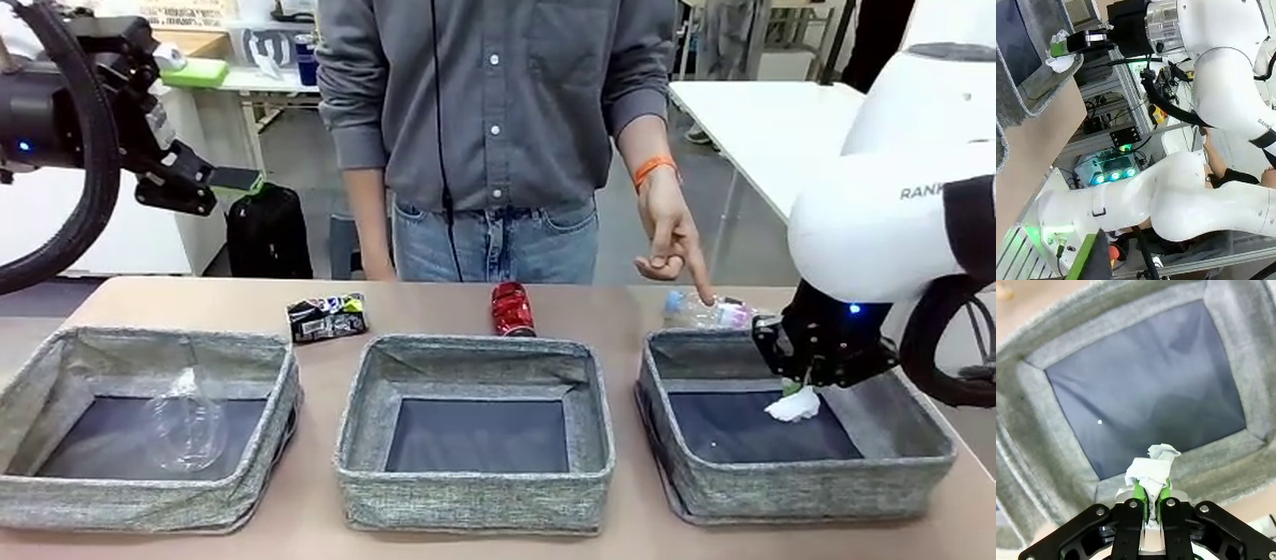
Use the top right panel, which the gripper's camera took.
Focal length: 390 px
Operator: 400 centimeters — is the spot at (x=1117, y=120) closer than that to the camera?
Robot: yes
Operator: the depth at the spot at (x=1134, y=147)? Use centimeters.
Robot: 215.3 centimeters
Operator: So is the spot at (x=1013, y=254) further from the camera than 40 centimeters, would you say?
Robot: yes
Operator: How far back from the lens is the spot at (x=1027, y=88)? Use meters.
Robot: 0.738 meters
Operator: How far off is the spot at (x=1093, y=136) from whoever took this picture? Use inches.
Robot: 83.9 inches
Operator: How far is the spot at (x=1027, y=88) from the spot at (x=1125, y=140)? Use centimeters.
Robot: 140.0 centimeters
